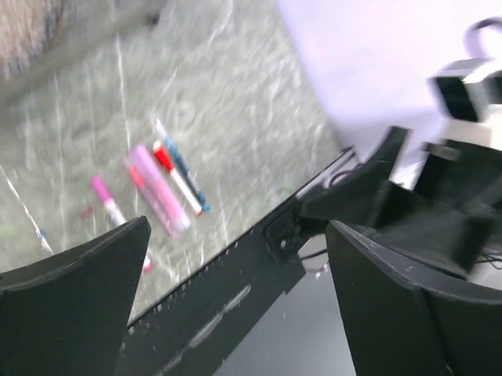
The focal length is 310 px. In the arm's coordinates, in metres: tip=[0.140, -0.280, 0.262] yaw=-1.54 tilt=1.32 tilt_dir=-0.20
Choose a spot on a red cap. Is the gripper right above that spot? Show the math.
Red cap: pixel (162, 157)
Where the gripper would land: (87, 263)
Error right in the image ≈ 0.063 m
Error up in the image ≈ 0.140 m
Image right, in the arm's axes = (cos(yaw), sin(yaw)) = (cos(-1.54), sin(-1.54)) = (0.031, -1.000)
Image up, in the arm's axes = (-sin(yaw), cos(yaw)) = (1.000, 0.031)
Move = error right · image right + error up · image up = 0.063 · (0.031, -1.000) + 0.140 · (1.000, 0.031) = (0.142, -0.059) m
Target = tip + move = (0.140, -0.280) + (0.142, -0.059) = (0.282, -0.339) m
Length of the move = √(0.142² + (-0.059)²) = 0.154 m
Lined up (within 0.02 m)? 0.154 ≥ 0.02, so no
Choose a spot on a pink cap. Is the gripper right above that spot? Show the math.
Pink cap: pixel (102, 191)
Where the gripper would land: (87, 263)
Error right in the image ≈ 0.001 m
Error up in the image ≈ 0.080 m
Image right, in the arm's axes = (cos(yaw), sin(yaw)) = (cos(-1.54), sin(-1.54)) = (0.031, -1.000)
Image up, in the arm's axes = (-sin(yaw), cos(yaw)) = (1.000, 0.031)
Move = error right · image right + error up · image up = 0.001 · (0.031, -1.000) + 0.080 · (1.000, 0.031) = (0.080, 0.001) m
Target = tip + move = (0.140, -0.280) + (0.080, 0.001) = (0.220, -0.279) m
Length of the move = √(0.080² + 0.001²) = 0.080 m
Lined up (within 0.02 m)? 0.080 ≥ 0.02, so no
